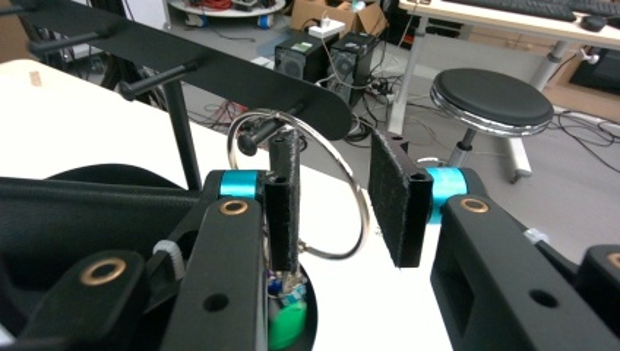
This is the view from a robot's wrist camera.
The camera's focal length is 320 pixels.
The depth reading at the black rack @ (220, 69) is 0.16m.
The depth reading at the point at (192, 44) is 0.16m.
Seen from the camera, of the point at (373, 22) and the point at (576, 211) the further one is the point at (373, 22).
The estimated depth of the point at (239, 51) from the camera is 2.23m.
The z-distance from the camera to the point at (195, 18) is 2.57m.
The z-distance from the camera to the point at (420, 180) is 0.08m.
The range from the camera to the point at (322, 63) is 1.57m.
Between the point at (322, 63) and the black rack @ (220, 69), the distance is 1.50m.
